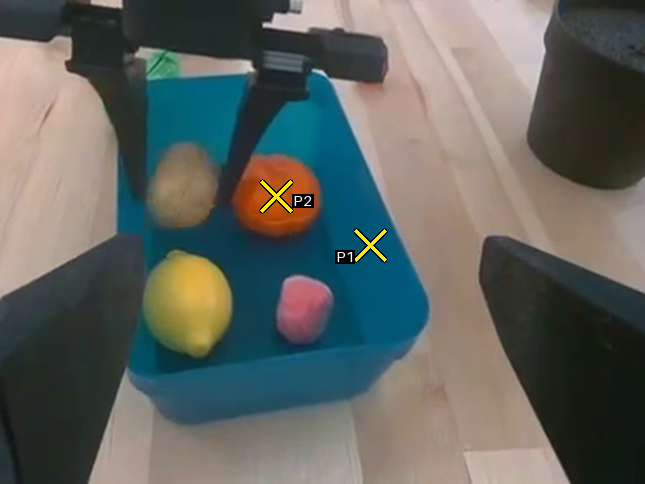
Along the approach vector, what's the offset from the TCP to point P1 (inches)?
6.0 inches
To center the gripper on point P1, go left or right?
right
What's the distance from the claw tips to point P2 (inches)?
7.6 inches
